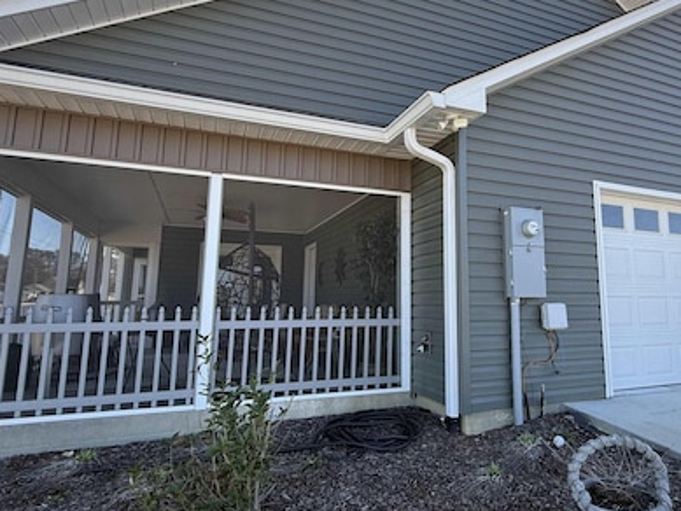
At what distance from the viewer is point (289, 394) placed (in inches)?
179

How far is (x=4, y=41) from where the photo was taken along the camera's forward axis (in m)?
4.25

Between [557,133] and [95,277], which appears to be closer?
[557,133]

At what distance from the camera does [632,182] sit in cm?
484

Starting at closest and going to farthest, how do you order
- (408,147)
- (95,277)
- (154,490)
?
(154,490) < (408,147) < (95,277)

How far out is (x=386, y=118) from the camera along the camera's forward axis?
16.9 feet

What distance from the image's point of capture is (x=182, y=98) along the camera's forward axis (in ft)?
13.1

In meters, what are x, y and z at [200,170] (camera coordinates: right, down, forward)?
(-1.22, -0.78, 4.45)

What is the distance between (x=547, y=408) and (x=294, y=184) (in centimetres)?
321

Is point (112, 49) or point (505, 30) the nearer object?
point (112, 49)

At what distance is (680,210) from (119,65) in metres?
6.22

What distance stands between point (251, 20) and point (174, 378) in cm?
356

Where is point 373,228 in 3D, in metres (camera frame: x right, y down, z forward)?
(0.44, -0.34, 5.75)

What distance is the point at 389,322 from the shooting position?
487 cm

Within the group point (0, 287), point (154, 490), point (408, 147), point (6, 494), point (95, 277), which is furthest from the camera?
point (95, 277)

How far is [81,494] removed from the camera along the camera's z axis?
328cm

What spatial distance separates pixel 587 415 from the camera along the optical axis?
12.9ft

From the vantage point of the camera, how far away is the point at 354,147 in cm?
469

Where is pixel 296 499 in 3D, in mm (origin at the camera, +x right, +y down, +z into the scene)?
(-238, 1480, 3023)

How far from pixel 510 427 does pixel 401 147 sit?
2787 millimetres

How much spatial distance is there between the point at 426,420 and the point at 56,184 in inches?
183

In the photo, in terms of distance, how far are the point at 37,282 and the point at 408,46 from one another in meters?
5.13

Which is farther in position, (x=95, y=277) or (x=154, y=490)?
(x=95, y=277)
